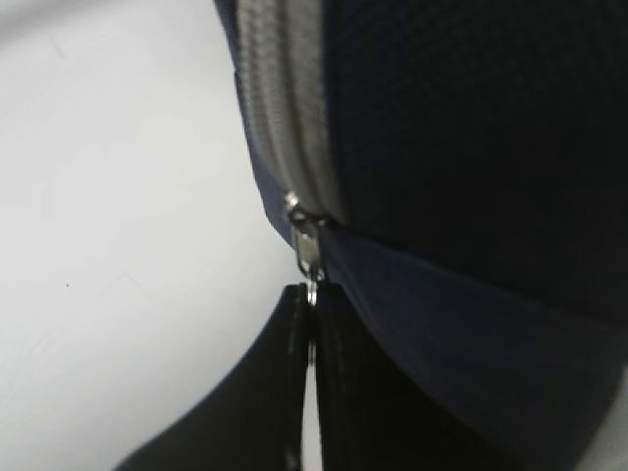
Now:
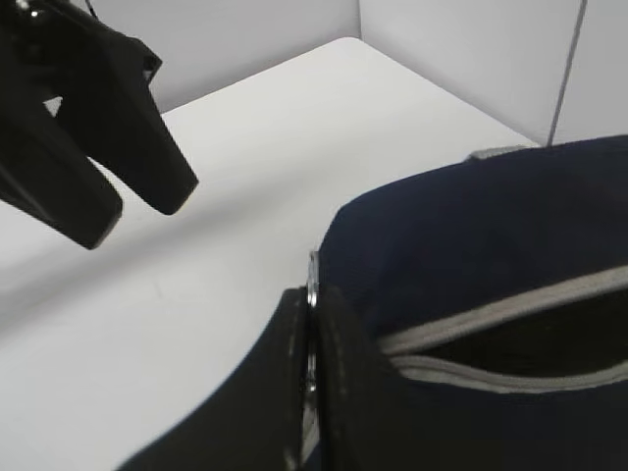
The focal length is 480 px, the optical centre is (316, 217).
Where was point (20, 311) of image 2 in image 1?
out of view
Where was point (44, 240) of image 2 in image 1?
out of view
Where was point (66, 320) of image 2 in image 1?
out of view
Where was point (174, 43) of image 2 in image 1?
out of view
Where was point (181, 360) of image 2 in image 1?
[92, 120]
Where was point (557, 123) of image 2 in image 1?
out of view
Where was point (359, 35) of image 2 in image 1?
out of view
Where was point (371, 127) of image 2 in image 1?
out of view
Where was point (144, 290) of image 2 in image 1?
[34, 59]
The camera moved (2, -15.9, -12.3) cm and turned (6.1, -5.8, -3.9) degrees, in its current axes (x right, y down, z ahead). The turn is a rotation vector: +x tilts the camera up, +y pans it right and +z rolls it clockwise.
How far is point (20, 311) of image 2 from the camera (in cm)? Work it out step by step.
In image 1: out of view, so can't triangulate
Depth by eye: about 50.1 cm
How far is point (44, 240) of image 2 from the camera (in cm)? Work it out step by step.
In image 1: out of view, so can't triangulate
Depth by eye: about 57.7 cm
